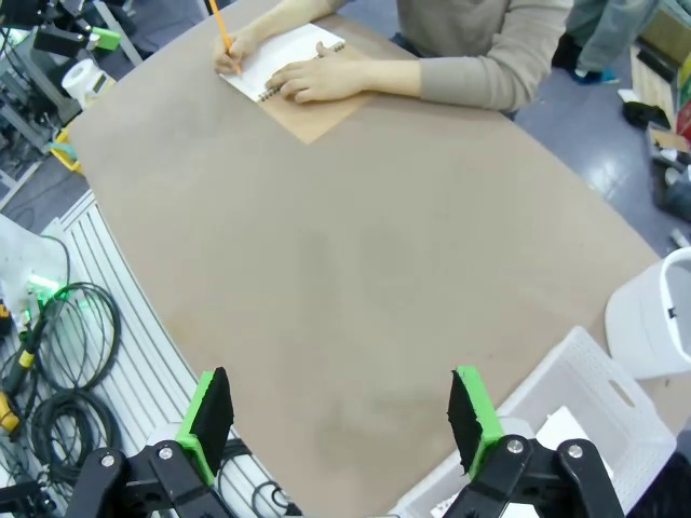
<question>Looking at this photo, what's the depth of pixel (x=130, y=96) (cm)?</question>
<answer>About 68.2 cm.</answer>
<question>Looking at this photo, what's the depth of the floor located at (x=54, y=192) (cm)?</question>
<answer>About 176.7 cm.</answer>
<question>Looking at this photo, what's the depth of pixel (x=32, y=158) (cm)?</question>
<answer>About 184.6 cm.</answer>
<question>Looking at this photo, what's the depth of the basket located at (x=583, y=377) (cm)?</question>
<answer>About 41.1 cm.</answer>
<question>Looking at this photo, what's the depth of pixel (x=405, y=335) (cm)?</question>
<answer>About 46.5 cm.</answer>
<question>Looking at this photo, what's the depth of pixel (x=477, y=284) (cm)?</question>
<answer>About 47.7 cm.</answer>
